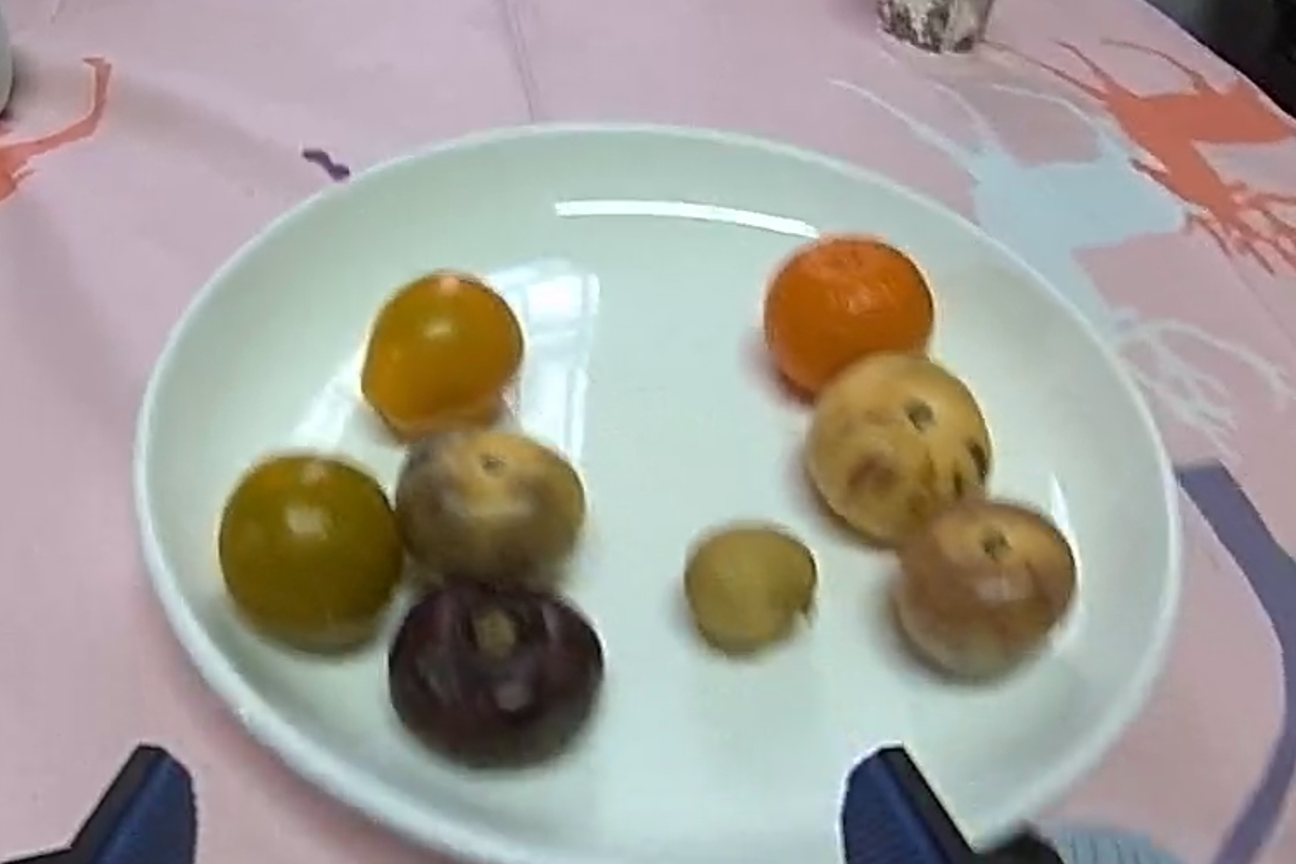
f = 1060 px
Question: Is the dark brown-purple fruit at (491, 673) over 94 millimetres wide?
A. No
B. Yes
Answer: A

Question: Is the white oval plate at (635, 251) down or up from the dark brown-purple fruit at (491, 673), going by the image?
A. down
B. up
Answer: B

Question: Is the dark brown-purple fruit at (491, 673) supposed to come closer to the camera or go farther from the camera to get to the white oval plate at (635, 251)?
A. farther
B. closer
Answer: A

